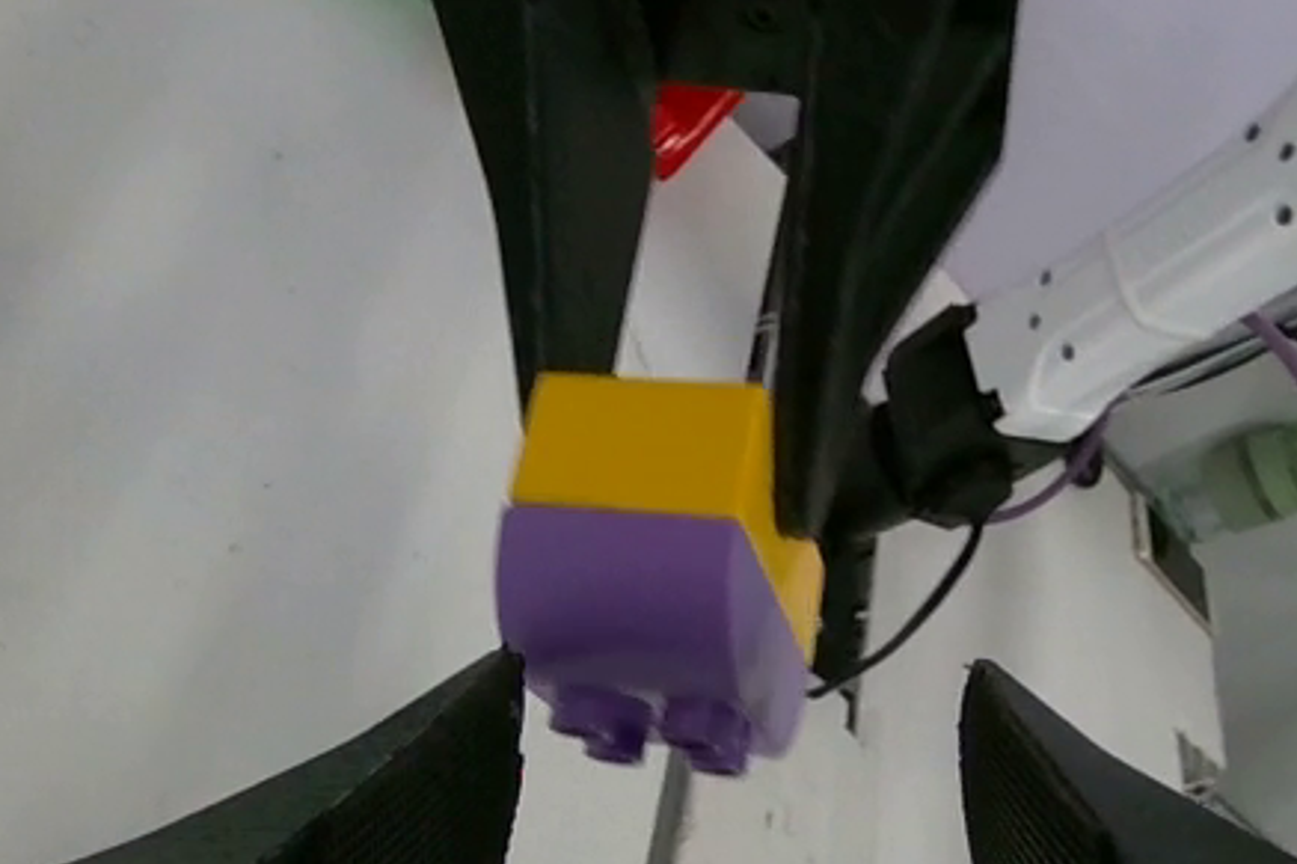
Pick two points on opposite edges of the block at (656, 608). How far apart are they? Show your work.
Actual size ≈ 4.9 cm
Edges: (648, 742), (670, 381)
Size in the image = sqrt((670 - 648)^2 + (742 - 381)^2) = 362 px
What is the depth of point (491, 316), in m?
0.50
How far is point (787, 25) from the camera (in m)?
0.18
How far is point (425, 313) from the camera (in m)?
0.47
